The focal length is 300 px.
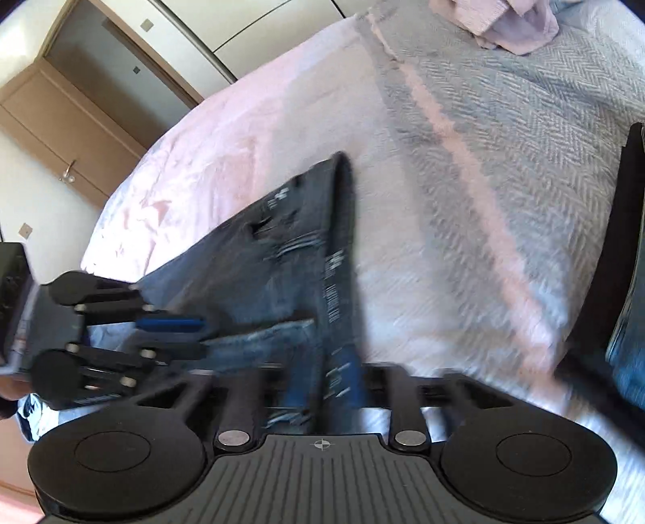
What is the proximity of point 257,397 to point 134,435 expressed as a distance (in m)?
0.035

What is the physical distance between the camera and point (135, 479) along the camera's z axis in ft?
0.125

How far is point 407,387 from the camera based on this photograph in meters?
0.081

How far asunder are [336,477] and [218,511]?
0.022 meters

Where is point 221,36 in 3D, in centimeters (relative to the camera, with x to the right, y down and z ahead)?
(-72.7, -168.4, 146.6)

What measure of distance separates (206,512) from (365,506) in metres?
0.026

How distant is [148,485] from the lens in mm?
38

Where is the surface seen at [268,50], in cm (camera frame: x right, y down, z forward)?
(-40.5, -159.2, 161.5)

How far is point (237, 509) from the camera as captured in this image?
0.037 metres

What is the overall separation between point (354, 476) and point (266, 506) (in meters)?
0.017

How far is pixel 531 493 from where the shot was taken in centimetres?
3.5

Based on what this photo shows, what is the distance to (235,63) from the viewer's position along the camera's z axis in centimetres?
167.7

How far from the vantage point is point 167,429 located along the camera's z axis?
55 mm

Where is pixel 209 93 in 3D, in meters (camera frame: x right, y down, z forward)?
(-0.909, -1.444, 1.873)

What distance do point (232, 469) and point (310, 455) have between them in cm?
1.5

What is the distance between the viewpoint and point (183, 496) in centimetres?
3.8

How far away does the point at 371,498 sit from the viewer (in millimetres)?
41

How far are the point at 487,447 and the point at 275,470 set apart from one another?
0.044m
